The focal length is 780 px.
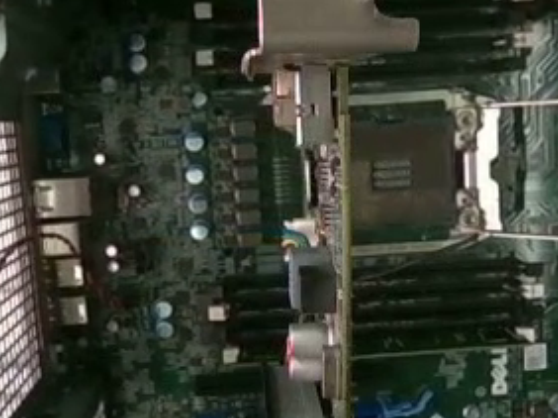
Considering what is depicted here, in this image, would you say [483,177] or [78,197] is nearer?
[78,197]

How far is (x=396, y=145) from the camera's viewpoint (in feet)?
1.204

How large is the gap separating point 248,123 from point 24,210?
0.107 meters

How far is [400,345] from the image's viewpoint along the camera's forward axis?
1.204 ft

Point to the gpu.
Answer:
(313,331)

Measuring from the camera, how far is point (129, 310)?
14.56 inches

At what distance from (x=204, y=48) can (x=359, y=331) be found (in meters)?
0.150

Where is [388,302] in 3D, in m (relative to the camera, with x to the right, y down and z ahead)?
(0.052, 0.045, 0.374)

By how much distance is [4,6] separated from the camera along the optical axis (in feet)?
0.740

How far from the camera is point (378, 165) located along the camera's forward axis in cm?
36.7

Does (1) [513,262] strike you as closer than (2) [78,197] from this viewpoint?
No

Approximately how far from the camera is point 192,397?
378 mm

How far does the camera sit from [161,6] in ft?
1.163

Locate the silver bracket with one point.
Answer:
(337,2)

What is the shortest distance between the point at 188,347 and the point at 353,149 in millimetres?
123

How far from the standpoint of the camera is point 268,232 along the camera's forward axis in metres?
0.370

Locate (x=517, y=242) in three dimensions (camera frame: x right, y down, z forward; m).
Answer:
(0.114, 0.016, 0.375)

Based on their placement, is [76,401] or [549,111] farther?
[549,111]

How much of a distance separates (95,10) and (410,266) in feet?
0.619
